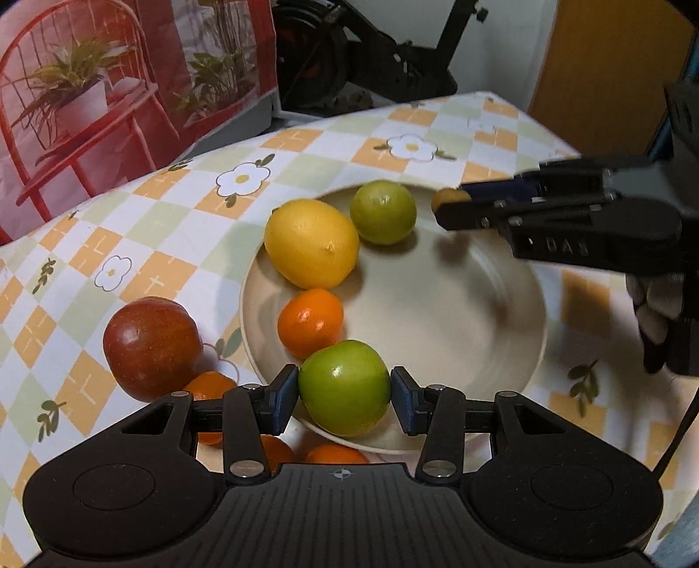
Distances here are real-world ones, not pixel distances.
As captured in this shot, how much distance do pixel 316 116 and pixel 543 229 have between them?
126.5 centimetres

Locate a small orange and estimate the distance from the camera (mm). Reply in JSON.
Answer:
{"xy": [310, 322], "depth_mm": 178}

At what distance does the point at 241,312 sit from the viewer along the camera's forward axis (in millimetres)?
189

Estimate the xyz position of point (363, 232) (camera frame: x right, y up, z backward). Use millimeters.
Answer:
(15, 45, -228)

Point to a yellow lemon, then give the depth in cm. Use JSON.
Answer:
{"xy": [311, 242], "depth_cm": 18.6}

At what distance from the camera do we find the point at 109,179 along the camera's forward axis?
2.070ft

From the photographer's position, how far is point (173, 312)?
0.171 meters

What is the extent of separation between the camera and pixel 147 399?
15.5 centimetres

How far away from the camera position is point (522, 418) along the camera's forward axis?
0.082 meters

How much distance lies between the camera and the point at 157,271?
9.61 inches

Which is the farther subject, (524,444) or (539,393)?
(539,393)

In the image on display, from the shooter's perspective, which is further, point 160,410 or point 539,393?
point 539,393

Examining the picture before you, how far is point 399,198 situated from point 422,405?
15.2 centimetres

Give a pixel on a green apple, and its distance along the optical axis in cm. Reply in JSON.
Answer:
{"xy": [344, 388], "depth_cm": 13.3}

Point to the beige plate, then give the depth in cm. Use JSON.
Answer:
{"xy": [494, 314], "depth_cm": 20.9}

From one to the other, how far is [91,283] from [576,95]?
0.903 m

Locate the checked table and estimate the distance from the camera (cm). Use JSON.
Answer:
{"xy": [175, 209], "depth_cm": 28.4}

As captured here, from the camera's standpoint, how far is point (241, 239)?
10.20 inches

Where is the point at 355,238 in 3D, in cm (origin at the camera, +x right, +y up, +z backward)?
(0.8, 3.5, -19.8)

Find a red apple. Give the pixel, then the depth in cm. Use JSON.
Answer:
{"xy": [151, 347], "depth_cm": 15.2}

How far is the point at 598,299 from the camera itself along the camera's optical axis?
21.5cm

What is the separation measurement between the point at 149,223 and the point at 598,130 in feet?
2.864
